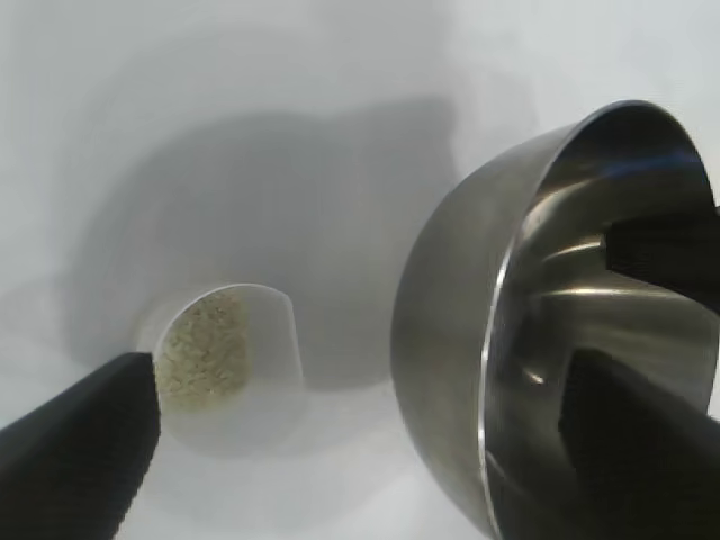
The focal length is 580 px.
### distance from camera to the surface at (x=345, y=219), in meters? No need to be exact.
0.37

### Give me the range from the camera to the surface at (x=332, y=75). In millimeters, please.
362

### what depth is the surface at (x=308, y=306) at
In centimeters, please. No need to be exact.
36

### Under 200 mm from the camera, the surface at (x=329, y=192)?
No.

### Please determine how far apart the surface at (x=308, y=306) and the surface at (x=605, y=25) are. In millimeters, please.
353

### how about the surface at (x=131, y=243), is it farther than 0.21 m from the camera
Yes.

